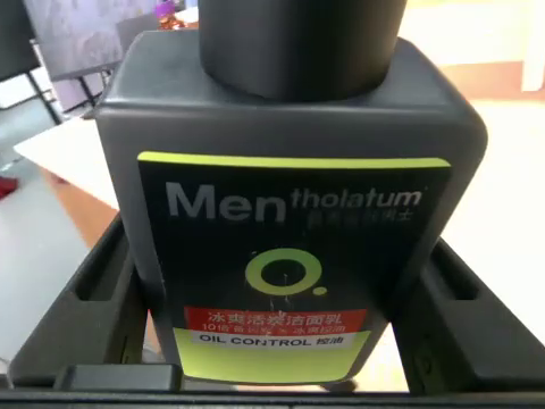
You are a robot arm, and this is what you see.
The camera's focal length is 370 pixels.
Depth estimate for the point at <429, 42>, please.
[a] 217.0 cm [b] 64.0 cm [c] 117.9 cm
b
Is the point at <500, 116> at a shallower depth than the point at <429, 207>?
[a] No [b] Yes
a
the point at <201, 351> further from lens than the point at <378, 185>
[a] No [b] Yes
b
